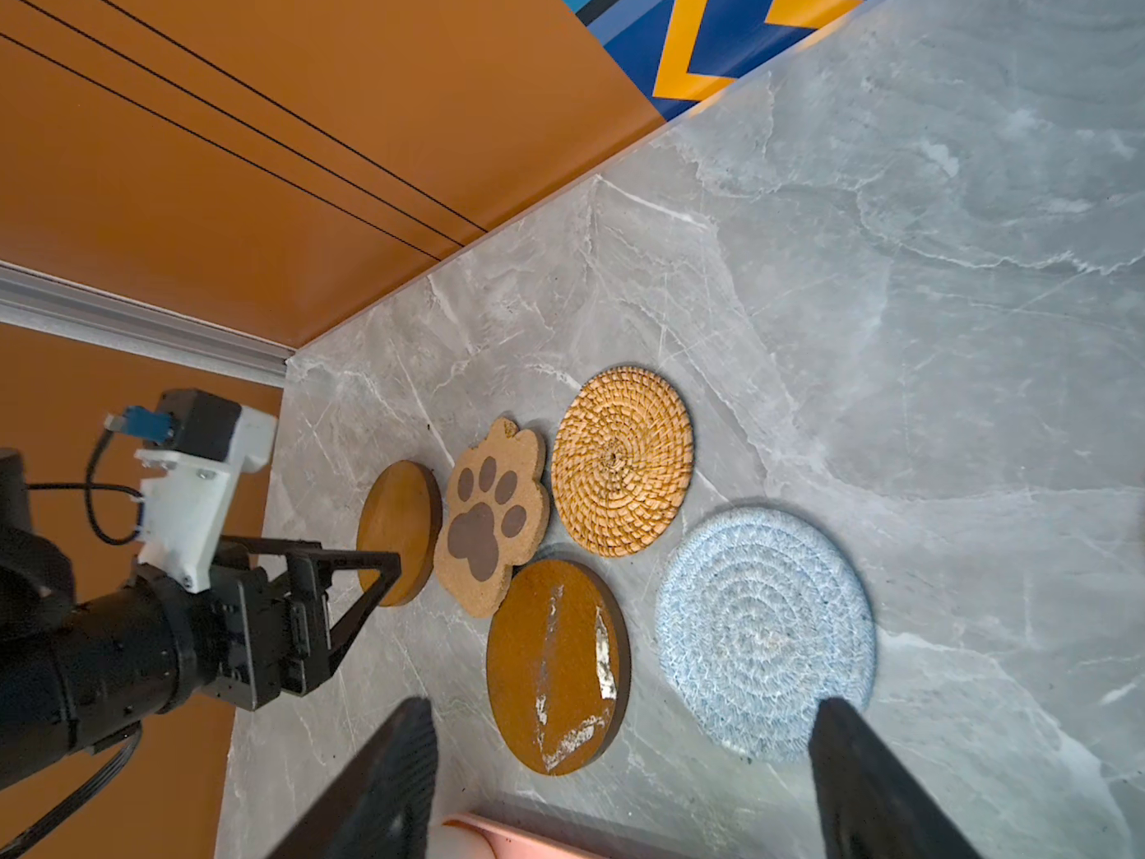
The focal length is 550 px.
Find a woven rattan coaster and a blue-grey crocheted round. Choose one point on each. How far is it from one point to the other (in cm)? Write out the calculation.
Woven rattan coaster: pixel (625, 437), depth ≈ 33.3 cm
Blue-grey crocheted round: pixel (762, 608), depth ≈ 25.9 cm
Gap in the image plane ≈ 9.6 cm
Depth gap = 33.3 - 25.9 = 7.4 cm
Distance = √(gap in the image plane² + depth gap²) = √(9.6² + 7.4²) = 12.1 cm
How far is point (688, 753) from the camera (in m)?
0.273
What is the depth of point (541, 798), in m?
0.322
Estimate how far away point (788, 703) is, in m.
0.244
